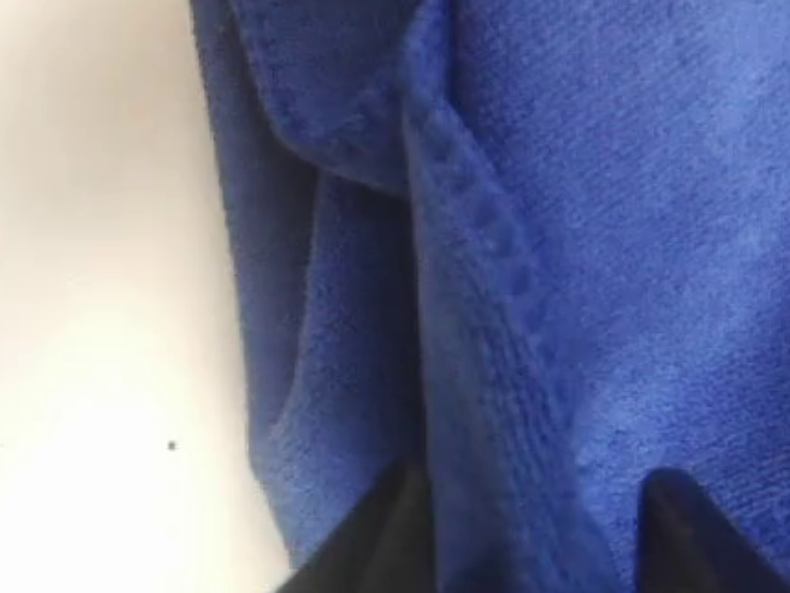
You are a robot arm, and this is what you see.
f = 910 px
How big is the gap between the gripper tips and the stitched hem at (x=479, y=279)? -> 3.8 cm
